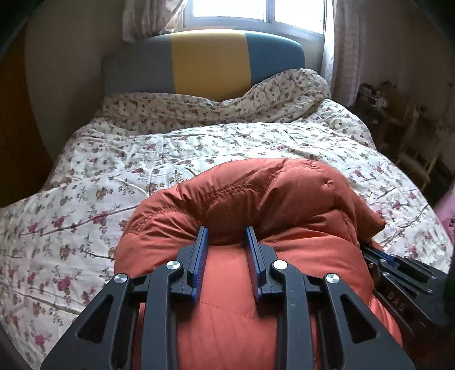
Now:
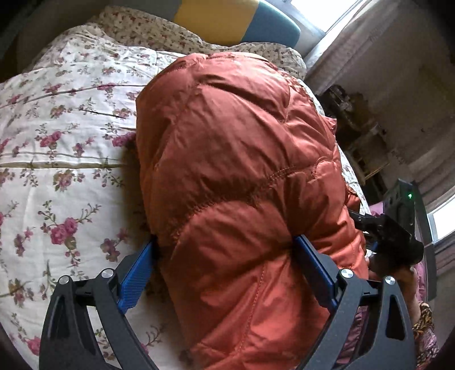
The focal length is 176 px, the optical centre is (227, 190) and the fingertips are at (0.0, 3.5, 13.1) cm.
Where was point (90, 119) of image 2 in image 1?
[90, 264]
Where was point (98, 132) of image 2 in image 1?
[97, 280]
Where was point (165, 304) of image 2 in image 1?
out of view
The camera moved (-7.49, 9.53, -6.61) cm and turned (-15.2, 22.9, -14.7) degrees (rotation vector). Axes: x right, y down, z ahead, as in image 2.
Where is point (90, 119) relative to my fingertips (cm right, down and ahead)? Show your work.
Match in image 1: (90, 264)
Lens distortion: too large to triangulate
Estimated depth ≈ 15.7 cm
Right of the camera ≈ -17.1 cm
Down from the camera ≈ -8.8 cm
Offset = (right, down, depth) - fingertips = (-17.1, -8.8, 15.7) - (0.0, 3.5, 13.1) = (-17.1, -12.3, 2.6) cm
Between the fingers? no
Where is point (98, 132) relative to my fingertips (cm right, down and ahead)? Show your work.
Match in image 1: (97, 280)
Lens distortion: too large to triangulate
Estimated depth ≈ 15.6 cm
Right of the camera ≈ -15.1 cm
Down from the camera ≈ -6.8 cm
Offset = (right, down, depth) - fingertips = (-15.1, -6.8, 15.6) - (0.0, 3.5, 13.1) = (-15.1, -10.3, 2.5) cm
Between the fingers? no
